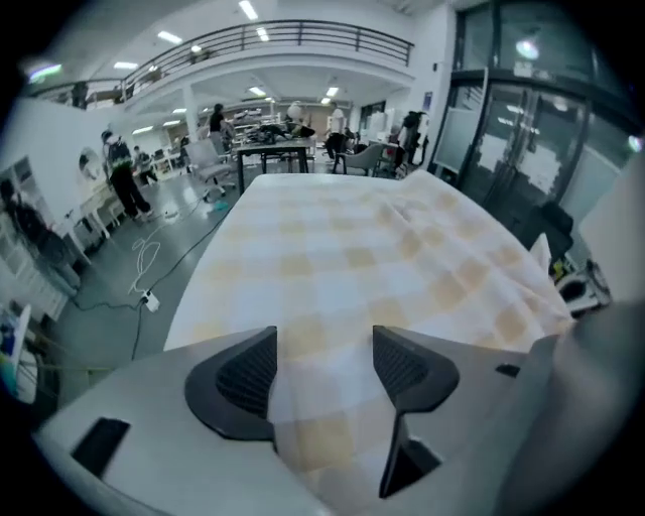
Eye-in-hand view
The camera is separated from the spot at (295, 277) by 0.15 m.
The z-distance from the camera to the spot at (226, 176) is 2.50 m.
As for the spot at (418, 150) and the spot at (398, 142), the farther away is the spot at (398, 142).
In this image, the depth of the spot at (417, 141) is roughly 2.17 m.
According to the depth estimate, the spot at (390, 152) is 2.82 m from the camera.
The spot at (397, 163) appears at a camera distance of 2.99 m.
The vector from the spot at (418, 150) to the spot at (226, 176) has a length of 3.72 m.
